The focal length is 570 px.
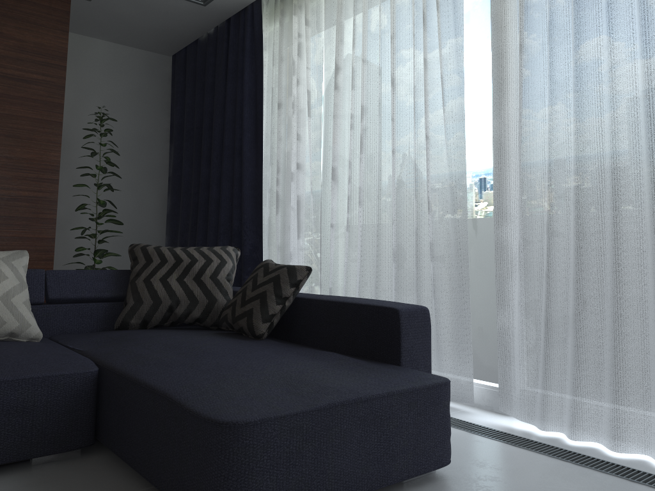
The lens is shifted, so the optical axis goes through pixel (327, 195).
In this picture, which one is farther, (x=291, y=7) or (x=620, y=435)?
(x=291, y=7)

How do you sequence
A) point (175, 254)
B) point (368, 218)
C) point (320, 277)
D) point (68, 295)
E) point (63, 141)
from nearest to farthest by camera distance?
point (68, 295) → point (175, 254) → point (368, 218) → point (320, 277) → point (63, 141)

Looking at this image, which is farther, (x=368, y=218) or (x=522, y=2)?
(x=368, y=218)

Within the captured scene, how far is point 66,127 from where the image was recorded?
4.70 metres

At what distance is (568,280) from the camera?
2.22 meters

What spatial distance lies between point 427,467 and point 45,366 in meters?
1.29

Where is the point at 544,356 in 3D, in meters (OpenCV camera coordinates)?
(0.85, 0.63, 2.21)

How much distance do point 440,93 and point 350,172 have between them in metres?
0.73

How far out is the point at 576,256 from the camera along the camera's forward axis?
213cm

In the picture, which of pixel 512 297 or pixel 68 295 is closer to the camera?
pixel 512 297

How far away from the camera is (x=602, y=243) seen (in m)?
2.11

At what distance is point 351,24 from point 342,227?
1241mm

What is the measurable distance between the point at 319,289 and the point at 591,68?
1.98 metres

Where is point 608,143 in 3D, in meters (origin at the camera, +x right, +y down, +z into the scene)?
(1.05, -0.19, 2.10)

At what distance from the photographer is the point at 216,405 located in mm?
1463

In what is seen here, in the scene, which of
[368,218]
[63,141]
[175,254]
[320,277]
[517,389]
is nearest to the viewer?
[517,389]

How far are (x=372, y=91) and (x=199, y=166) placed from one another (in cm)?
205

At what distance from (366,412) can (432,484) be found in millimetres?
370

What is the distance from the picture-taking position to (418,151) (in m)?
2.90

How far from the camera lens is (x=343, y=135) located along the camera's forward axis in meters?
3.39

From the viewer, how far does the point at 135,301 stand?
2.76 metres

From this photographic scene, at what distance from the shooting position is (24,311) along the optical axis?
237cm

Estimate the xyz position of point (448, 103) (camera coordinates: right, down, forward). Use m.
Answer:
(0.59, -0.45, 2.77)
